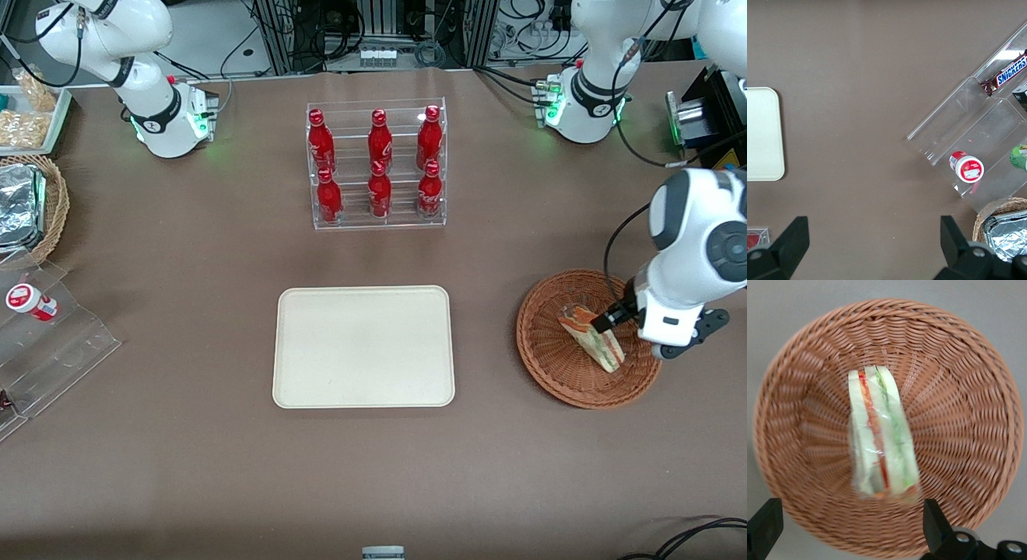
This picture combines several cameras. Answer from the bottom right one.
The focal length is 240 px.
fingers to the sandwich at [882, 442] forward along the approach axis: 0.049 meters
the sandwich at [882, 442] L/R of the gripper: right
